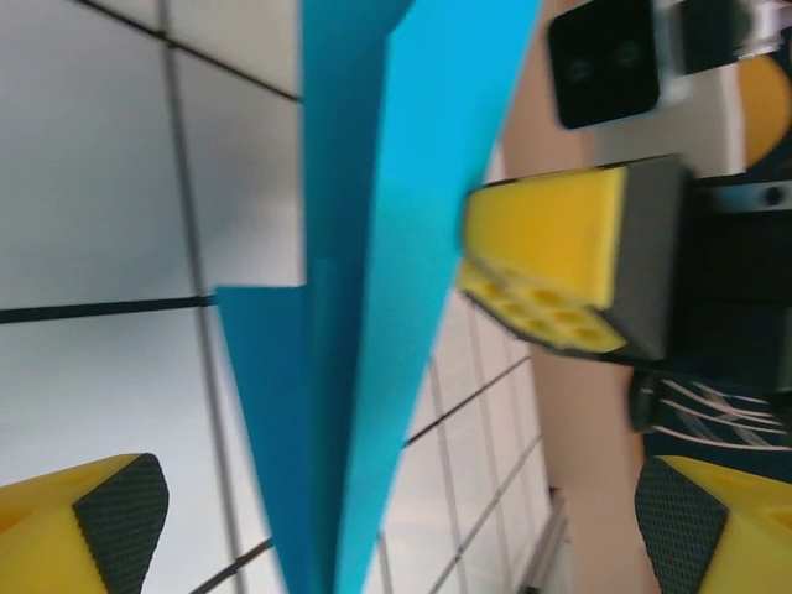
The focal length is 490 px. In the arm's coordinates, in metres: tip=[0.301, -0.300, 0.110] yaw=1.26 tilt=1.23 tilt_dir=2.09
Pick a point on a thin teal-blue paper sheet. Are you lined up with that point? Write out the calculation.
Thin teal-blue paper sheet: at (408, 81)
Going straight down, the gripper lands at: (337, 476)
Error right in the image ≈ -0.015 m, ignoring height (the point only appears right of the landing spot because of the viewpoint)
Error up in the image ≈ 0.077 m
Image right, in the arm's axes = (cos(yaw), sin(yaw)) = (cos(1.26), sin(1.26)) = (0.306, 0.952)
Image up, in the arm's axes = (-sin(yaw), cos(yaw)) = (-0.952, 0.306)
Move = error right · image right + error up · image up = -0.015 · (0.306, 0.952) + 0.077 · (-0.952, 0.306) = (-0.078, 0.009) m
Goal = tip + move = (0.301, -0.300) + (-0.078, 0.009) = (0.223, -0.291) m
Length of the move = √((-0.078)² + 0.009²) = 0.079 m
Lined up (within 0.02 m)? 0.079 ≥ 0.02, so no
